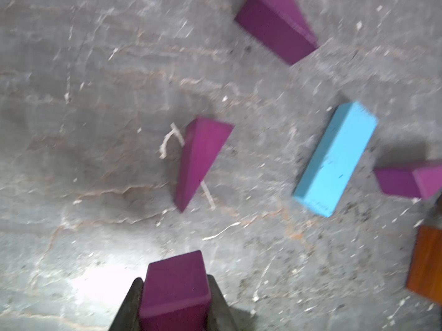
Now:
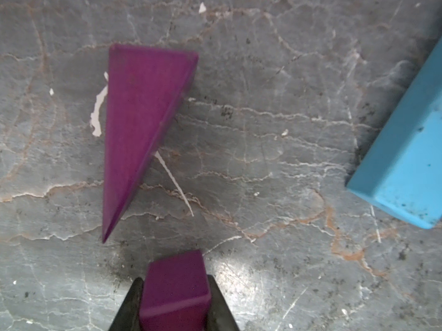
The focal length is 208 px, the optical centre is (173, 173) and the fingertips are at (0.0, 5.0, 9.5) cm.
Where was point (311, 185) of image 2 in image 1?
[275, 194]
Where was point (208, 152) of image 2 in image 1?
[224, 172]
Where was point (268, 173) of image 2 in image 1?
[254, 186]
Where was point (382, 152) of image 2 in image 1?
[307, 178]
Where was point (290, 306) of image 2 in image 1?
[265, 268]
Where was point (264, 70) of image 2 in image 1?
[253, 132]
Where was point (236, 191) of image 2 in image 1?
[237, 196]
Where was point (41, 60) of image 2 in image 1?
[136, 112]
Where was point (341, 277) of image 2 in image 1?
[292, 249]
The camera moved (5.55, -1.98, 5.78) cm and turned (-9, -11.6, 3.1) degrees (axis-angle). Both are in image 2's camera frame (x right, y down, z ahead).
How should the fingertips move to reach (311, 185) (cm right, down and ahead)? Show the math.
Same point in image 1: (275, 194)
Lens distortion: small
Corrected for the turn = (275, 194) rotated by (9, 11.6, -3.1) degrees = (334, 154)
Parallax in y = 154 - 185 = -31 px
Pixels from centre = 154 - 173 = -19 px
Depth = (focal length * move down - pixels from centre * move ahead) / parallax = (208 * (-1.98) - (-19) * 5.78) / (-31) = (-411.84 - (-109.82)) / (-31) = -302.02 / (-31) = 9.7 cm
Right of the camera = (x - centre x) * depth / focal length = (311 - 173) * 9.7 / 208 = 6.4 cm
Down from the camera = (y - centre y) * depth / focal length = (185 - 173) * 9.7 / 208 = 0.6 cm
Offset = (right, down, depth) - fingertips = (6.4, 0.6, 9.7) - (0.0, 5.0, 9.5) = (6.4, -4.4, 0.2) cm
Would closing now pinch that exact spot? no
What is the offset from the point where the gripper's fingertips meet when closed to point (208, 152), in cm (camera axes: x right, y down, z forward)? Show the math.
Same point in image 1: (224, 172)
Lens distortion: small
Corrected for the turn = (224, 172) rotated by (9, 11.6, -3.1) degrees = (272, 133)
Parallax in x = 272 - 208 = 64 px
Pixels from centre = 272 - 173 = 99 px
Depth = (focal length * move right - pixels from centre * move ahead) / parallax = (208 * 5.55 - 99 * 5.78) / 64 = (1154.4 - 572.22) / 64 = 582.18 / 64 = 9.1 cm
Right of the camera = (x - centre x) * depth / focal length = (208 - 173) * 9.1 / 208 = 1.5 cm
Down from the camera = (y - centre y) * depth / focal length = (152 - 173) * 9.1 / 208 = -0.9 cm
Offset = (right, down, depth) - fingertips = (1.5, -0.9, 9.1) - (0.0, 5.0, 9.5) = (1.5, -5.9, -0.4) cm
Would closing now pinch that exact spot? no
